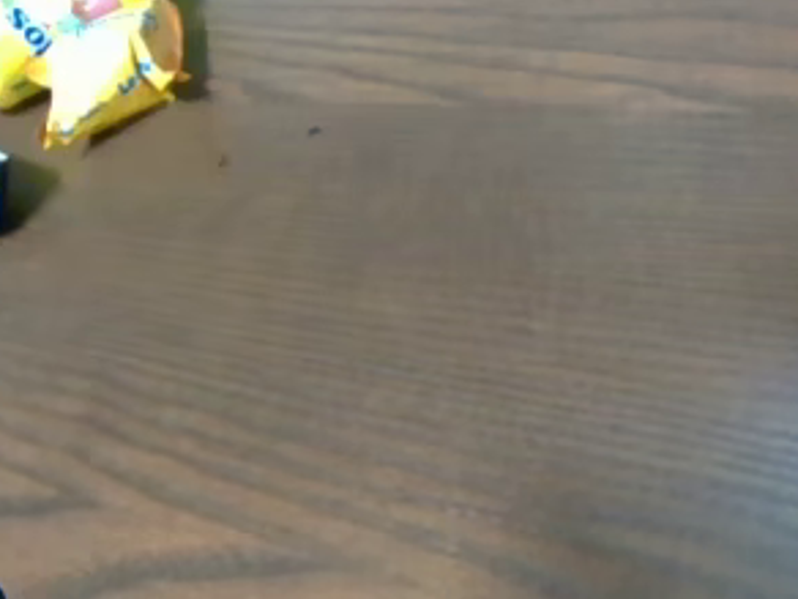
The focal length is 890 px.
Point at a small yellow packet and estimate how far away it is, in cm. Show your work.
Position in the image: (116, 64)
Endpoints: (52, 96), (181, 37)
Size in the image = √((181 - 52)² + (96 - 37)²) = 142 px
Actual size ≈ 5.9 cm
Depth = focal length · actual size / size in the image = 890 · 5.9 / 142 = 37.0 cm
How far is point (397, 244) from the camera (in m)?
0.30
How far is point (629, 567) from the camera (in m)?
0.21
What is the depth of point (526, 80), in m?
0.33
